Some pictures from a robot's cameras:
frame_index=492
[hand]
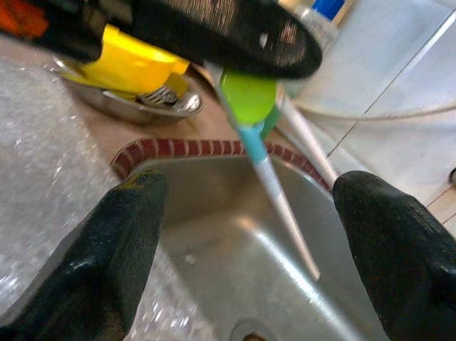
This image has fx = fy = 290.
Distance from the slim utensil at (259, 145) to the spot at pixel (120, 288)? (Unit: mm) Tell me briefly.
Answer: Roughly 81 millimeters.
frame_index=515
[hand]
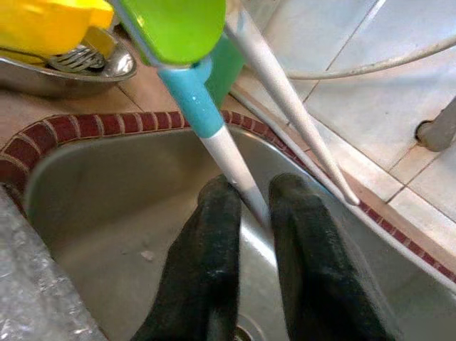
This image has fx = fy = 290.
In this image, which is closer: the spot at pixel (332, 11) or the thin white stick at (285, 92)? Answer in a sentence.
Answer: The thin white stick at (285, 92) is nearer the lens.
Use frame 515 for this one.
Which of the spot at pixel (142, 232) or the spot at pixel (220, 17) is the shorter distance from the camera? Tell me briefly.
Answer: the spot at pixel (220, 17)
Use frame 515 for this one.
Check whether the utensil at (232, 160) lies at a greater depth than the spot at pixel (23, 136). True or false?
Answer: false
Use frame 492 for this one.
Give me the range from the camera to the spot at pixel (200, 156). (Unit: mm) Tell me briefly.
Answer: Roughly 320 millimeters from the viewpoint.
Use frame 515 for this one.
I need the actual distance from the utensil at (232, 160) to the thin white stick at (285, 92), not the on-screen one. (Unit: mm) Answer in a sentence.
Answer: I'd say 28 millimeters.
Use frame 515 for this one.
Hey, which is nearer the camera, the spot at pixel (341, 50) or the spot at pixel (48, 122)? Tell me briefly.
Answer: The spot at pixel (48, 122), I think.
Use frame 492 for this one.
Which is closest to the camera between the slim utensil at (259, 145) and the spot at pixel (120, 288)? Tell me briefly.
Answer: Closer: the spot at pixel (120, 288)
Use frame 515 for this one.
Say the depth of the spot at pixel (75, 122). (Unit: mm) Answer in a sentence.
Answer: I'd say 199 millimeters.
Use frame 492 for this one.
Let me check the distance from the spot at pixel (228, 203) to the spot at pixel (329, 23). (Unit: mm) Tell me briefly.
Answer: About 276 millimeters apart.
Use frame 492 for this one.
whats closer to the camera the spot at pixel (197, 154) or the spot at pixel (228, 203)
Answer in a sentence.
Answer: The spot at pixel (197, 154) is closest.
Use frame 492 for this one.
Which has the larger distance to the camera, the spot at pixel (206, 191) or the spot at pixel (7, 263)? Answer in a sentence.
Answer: The spot at pixel (206, 191) is more distant.
